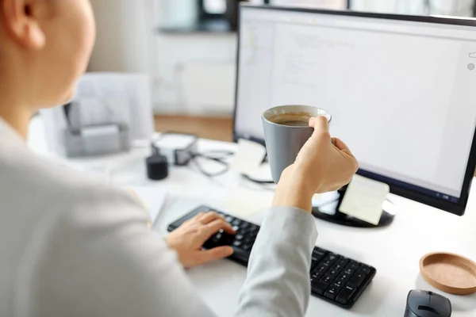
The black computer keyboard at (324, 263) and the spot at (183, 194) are 43 cm apart.
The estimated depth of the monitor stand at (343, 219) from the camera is 154 cm.
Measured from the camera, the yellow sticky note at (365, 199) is 152 cm away.
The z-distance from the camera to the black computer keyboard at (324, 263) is 136 cm.
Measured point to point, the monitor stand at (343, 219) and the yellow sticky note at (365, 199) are 6 cm apart.
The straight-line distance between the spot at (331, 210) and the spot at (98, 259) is 72 cm.
